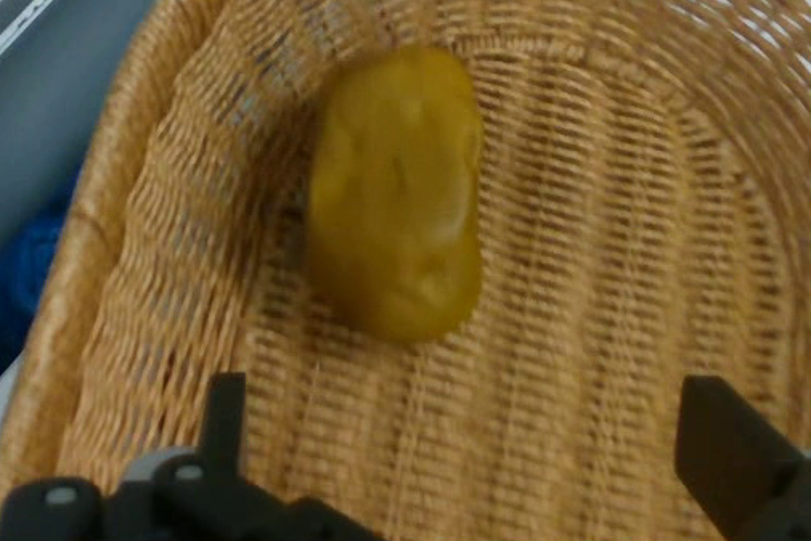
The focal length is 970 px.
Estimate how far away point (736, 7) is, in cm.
32.5
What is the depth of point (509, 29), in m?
0.34
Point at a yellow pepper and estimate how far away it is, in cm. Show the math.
Location: (397, 212)
Endpoints: (391, 342), (394, 50)
Size in pixels = sqrt((394 - 391)**2 + (342 - 50)**2) = 292 px
True size ~ 8.9 cm
Depth = focal length * true size / size in pixels = 970 * 8.9 / 292 = 29.6 cm
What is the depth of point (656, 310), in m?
0.32
